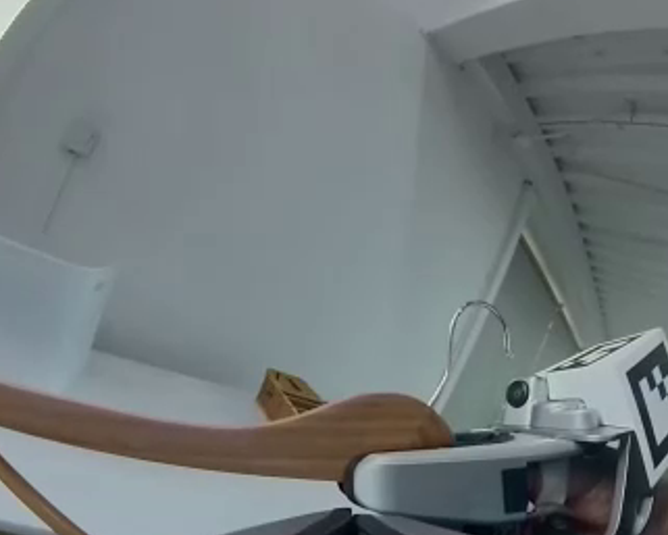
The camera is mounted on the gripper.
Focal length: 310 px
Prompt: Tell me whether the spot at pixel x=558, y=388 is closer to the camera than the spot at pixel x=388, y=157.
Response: yes

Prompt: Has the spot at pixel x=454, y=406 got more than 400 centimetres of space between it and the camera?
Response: no

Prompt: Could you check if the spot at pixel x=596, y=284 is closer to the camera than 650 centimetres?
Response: yes

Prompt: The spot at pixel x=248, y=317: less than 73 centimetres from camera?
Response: no

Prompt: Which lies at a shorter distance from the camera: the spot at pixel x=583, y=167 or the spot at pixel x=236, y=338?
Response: the spot at pixel x=236, y=338

